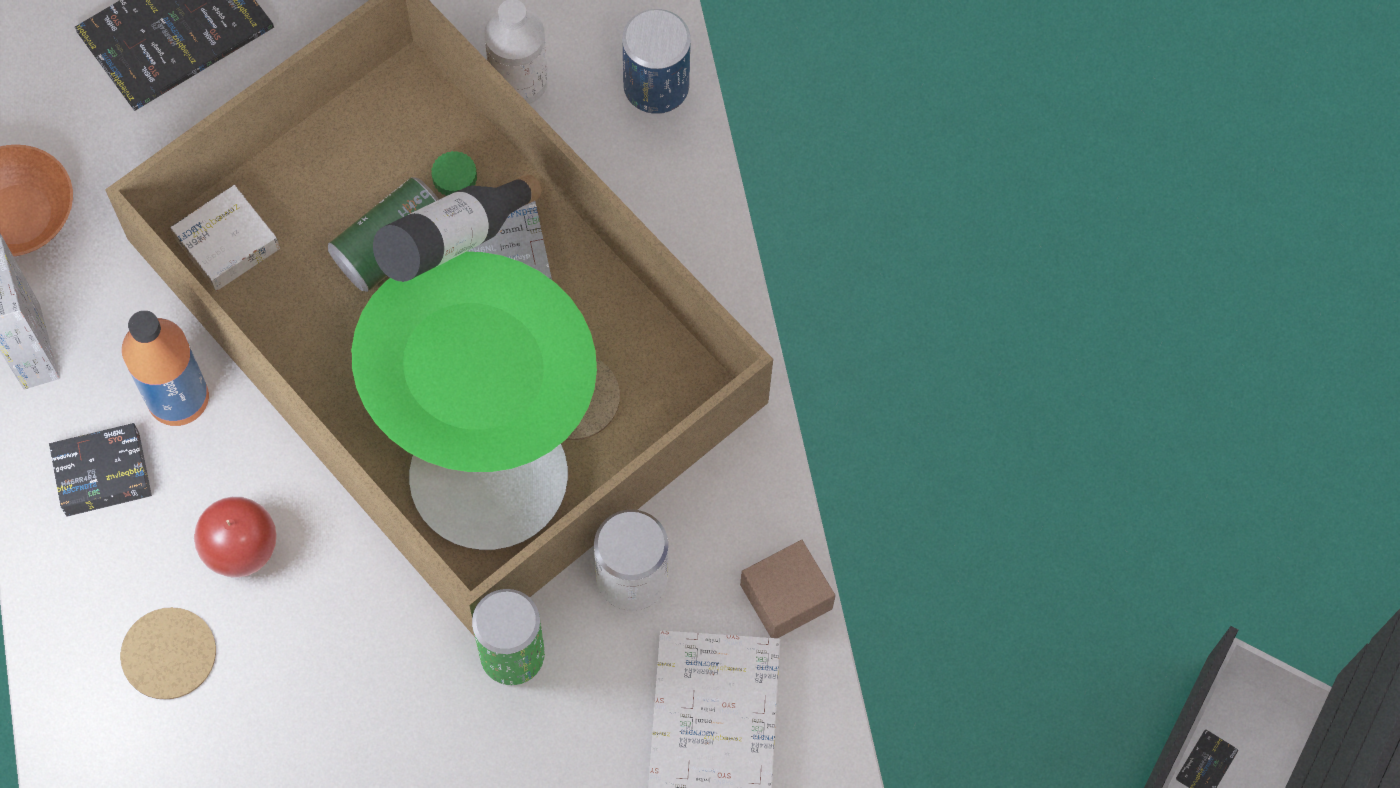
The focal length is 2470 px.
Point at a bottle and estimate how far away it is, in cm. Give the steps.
Position in the image: (164, 369)
Endpoints: (134, 381), (192, 352)
Span in the image = √((192 − 134)² + (381 − 352)²) = 65 px
Actual span ≈ 6.5 cm
Distance = focal length × actual span / span in the image = 2470 × 6.5 / 65 = 247.0 cm
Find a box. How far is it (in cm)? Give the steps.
Position in the image: (225, 237)
Endpoints: (192, 259), (258, 215)
Span in the image = √((258 − 192)² + (259 − 215)²) = 79 px
Actual span ≈ 8.5 cm
Distance = focal length × actual span / span in the image = 2470 × 8.5 / 79 = 265.8 cm
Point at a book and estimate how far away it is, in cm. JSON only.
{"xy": [167, 40], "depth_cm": 277.0}
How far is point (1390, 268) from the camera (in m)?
3.737
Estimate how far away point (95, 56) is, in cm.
277.1
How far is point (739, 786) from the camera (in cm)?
245.4
